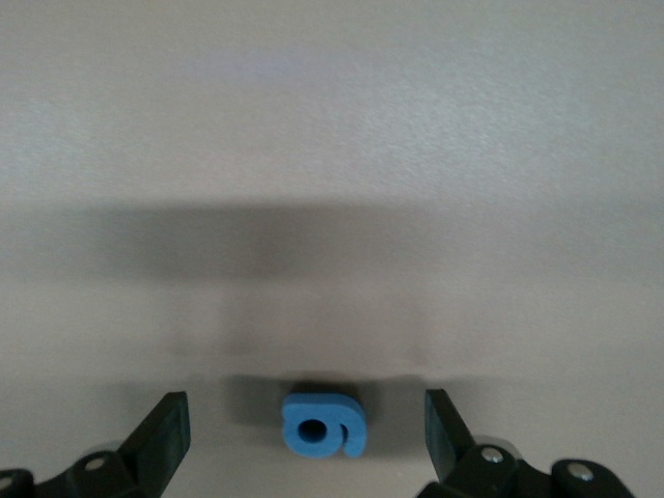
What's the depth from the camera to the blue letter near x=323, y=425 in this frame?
163 mm
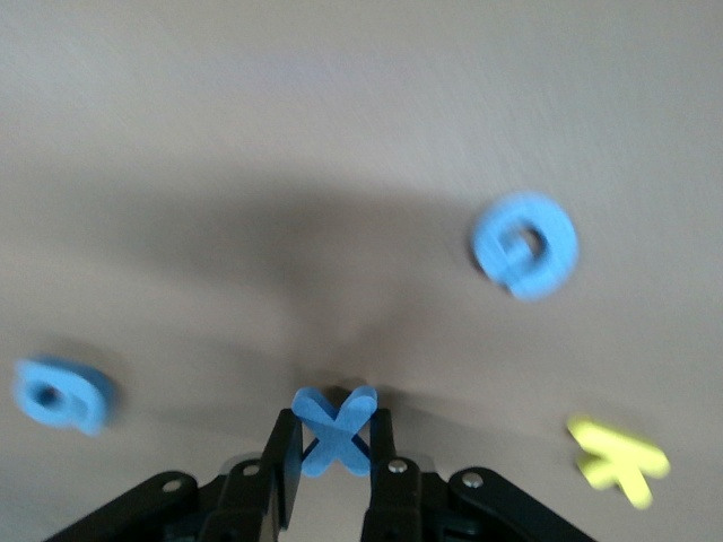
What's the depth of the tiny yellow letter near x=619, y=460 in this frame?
149 mm
